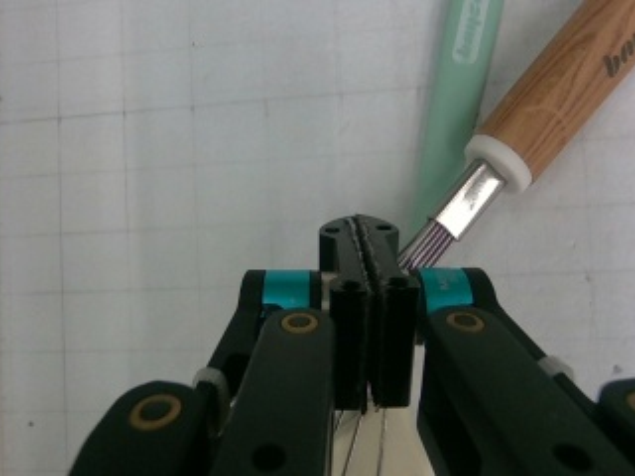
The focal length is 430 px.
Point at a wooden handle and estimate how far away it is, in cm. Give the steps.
Location: (600, 44)
Endpoints: (552, 42), (610, 90)
Apparent span = √((610 − 552)² + (90 − 42)²) = 75 px
Real span ≈ 2.0 cm
Depth = focal length × real span / apparent span = 430 × 2.0 / 75 = 11.5 cm
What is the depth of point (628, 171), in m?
0.125
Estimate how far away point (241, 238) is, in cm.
13.7
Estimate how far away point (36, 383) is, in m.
0.143
